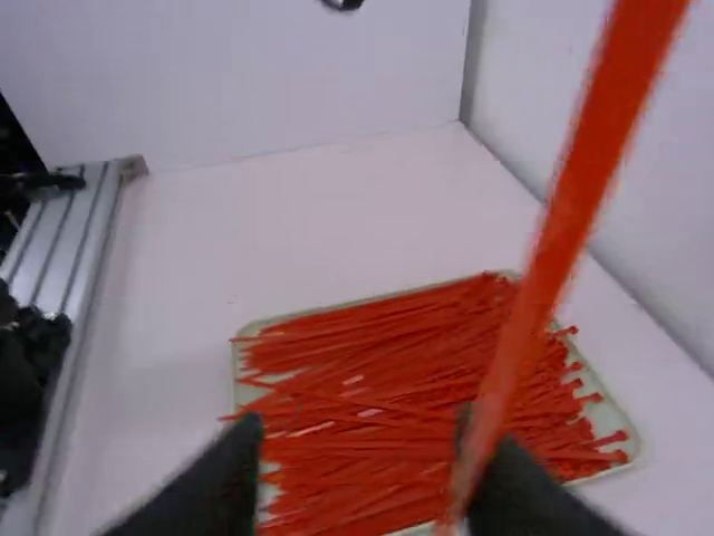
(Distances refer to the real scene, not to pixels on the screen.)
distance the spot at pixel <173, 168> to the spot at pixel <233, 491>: 838mm.
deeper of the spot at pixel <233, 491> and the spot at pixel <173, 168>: The spot at pixel <173, 168>.
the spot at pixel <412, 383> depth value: 458mm.
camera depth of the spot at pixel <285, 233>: 661mm.
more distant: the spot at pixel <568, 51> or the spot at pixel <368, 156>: The spot at pixel <368, 156>.
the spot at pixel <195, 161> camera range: 809mm.
